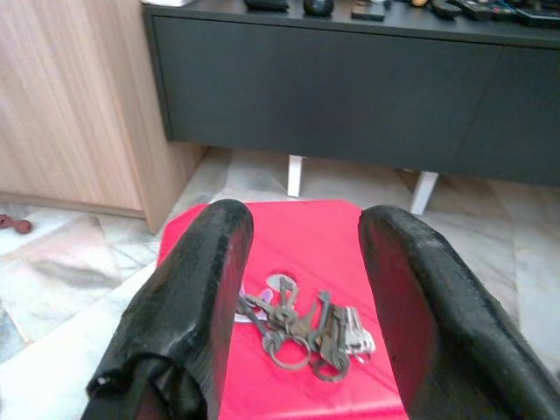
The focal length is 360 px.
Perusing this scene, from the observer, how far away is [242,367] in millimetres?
287

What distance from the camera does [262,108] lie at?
875mm

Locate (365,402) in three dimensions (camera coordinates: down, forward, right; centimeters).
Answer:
(15.1, 27.2, 6.6)

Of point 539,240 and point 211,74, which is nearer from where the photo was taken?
point 211,74

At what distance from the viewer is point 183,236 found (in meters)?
0.075

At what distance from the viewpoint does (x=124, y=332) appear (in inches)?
2.35

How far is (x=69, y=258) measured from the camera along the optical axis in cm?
92.1

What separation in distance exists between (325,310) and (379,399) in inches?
3.27

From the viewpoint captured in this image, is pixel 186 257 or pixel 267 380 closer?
pixel 186 257

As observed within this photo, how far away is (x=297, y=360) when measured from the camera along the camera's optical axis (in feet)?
0.958

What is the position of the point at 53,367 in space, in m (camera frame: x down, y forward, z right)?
(0.326, 0.716, -0.454)

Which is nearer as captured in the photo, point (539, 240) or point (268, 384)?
point (268, 384)

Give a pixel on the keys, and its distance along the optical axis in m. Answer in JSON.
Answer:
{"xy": [303, 329], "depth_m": 0.309}

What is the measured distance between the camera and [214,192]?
1.147 metres

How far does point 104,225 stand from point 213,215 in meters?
1.052

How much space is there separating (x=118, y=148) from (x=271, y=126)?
0.367 metres

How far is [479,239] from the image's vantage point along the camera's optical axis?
100.7 cm

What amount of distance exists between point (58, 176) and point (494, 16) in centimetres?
111.5
